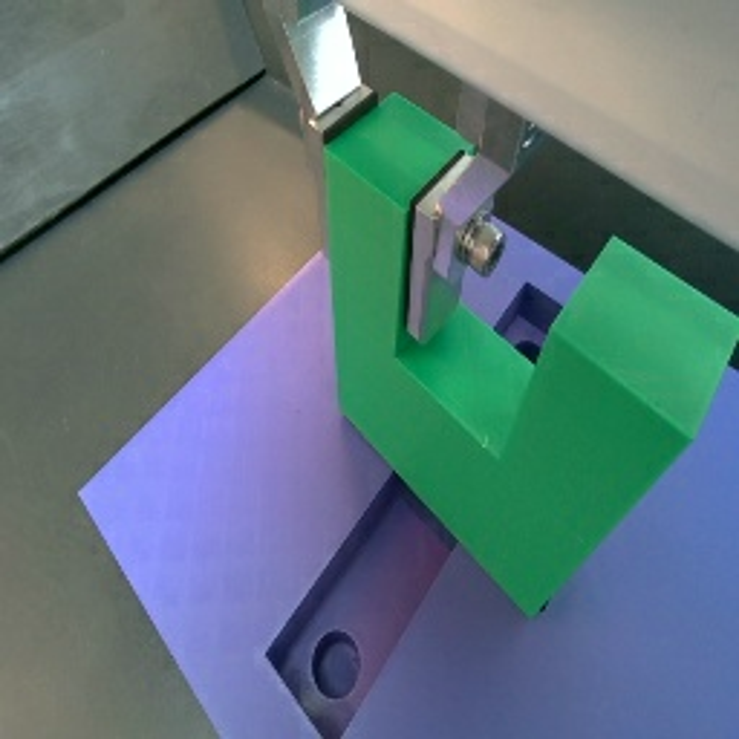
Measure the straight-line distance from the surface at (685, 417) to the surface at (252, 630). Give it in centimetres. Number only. 14.4
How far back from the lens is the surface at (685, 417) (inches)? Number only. 3.4
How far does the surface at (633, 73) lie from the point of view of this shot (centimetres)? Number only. 6.1
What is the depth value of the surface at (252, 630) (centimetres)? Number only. 16.4
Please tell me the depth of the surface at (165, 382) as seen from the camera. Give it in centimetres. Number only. 28.3
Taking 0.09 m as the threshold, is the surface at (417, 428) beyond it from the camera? Yep.
